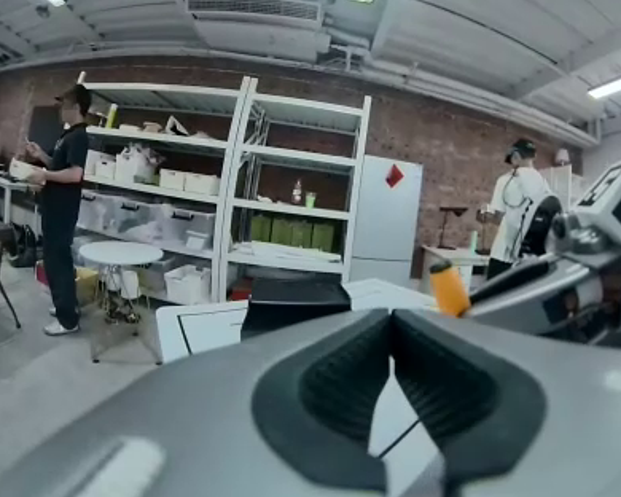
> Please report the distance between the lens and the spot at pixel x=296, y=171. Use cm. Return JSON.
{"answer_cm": 241}
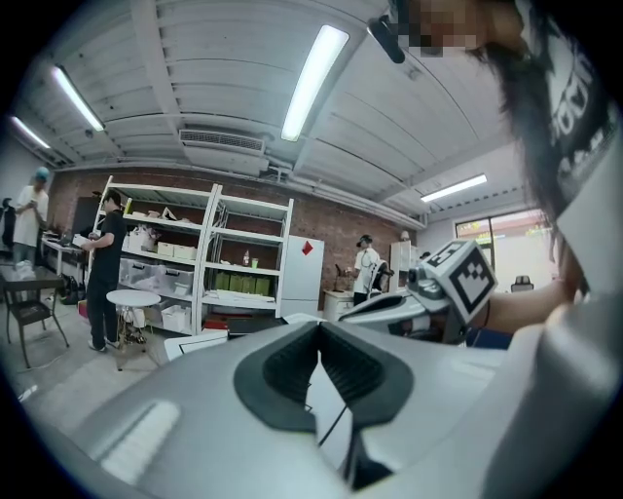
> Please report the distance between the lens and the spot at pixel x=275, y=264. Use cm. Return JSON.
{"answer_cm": 238}
